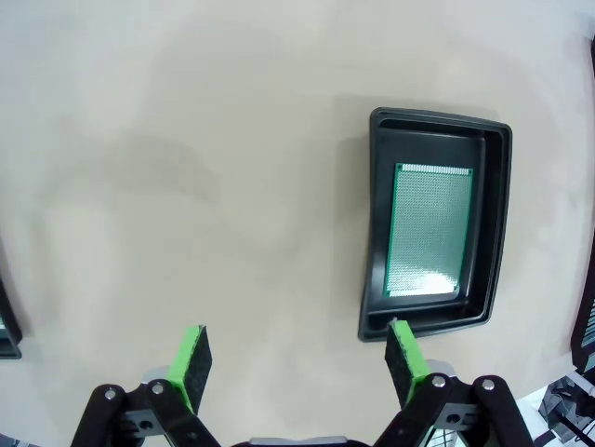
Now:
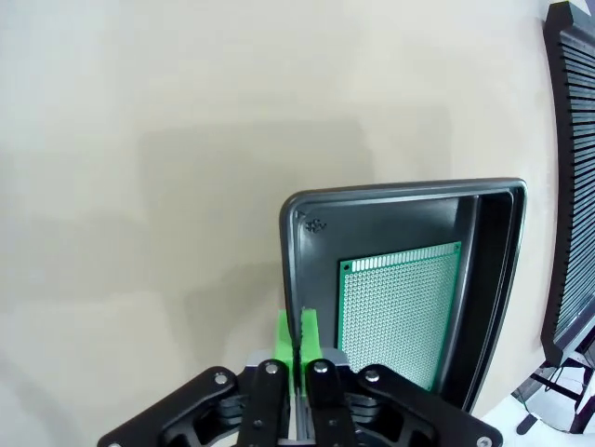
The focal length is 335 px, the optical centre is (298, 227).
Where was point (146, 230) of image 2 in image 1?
[257, 135]
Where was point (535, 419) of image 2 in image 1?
[555, 436]
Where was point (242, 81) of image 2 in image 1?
[338, 50]
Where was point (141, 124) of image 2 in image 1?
[267, 65]
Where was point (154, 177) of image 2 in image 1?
[270, 101]
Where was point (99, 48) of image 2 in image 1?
[243, 13]
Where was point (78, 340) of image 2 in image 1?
[183, 209]
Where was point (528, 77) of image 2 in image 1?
[571, 85]
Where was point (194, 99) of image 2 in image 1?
[305, 56]
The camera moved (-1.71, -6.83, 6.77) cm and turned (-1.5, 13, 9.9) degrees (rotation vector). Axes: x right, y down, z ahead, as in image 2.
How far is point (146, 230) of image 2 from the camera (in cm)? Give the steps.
Match in image 1: (257, 135)
Lens distortion: too large to triangulate
Depth by eye ≈ 16.9 cm
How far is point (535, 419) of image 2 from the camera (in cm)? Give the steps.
Match in image 1: (555, 436)
Lens distortion: too large to triangulate
Depth by eye ≈ 45.1 cm
